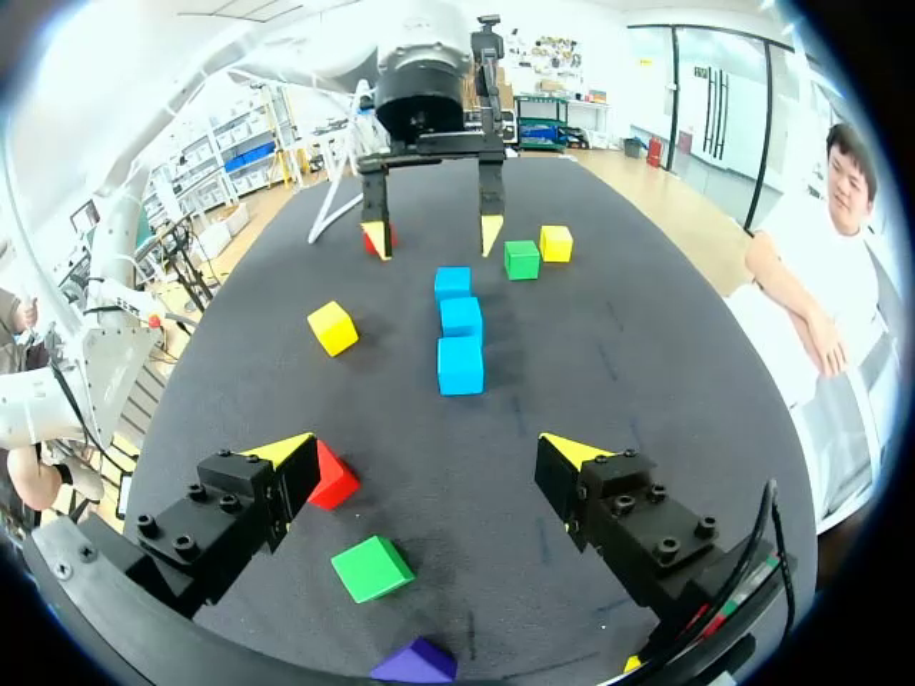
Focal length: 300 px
**From which side of the photo should a sideways-moving cover start so that the yellow cube at pixel (332, 325) stays visible longer than the green cube at pixel (522, 256), left or right?
(A) right
(B) left**
A

**Sweeping your eyes left to right across the picture, which one do you see second, the green cube at pixel (522, 256) or the yellow cube at pixel (332, 325)?
(A) the yellow cube
(B) the green cube**
B

